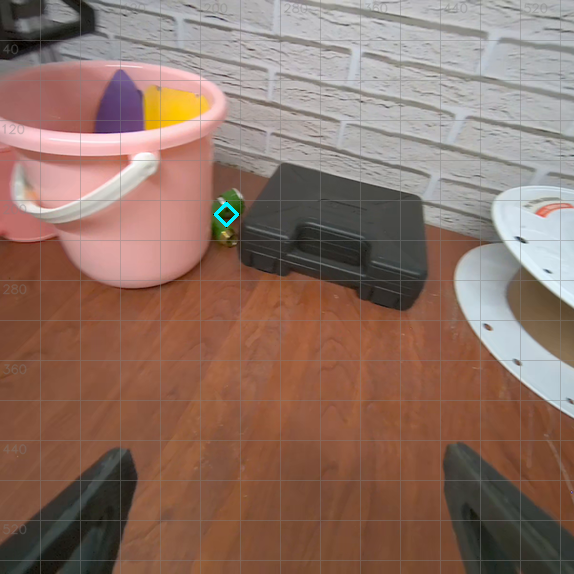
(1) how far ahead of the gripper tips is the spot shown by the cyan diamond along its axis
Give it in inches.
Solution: About 16.3 inches
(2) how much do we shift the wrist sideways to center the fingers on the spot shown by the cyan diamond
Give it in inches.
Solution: Left: 4.0 inches
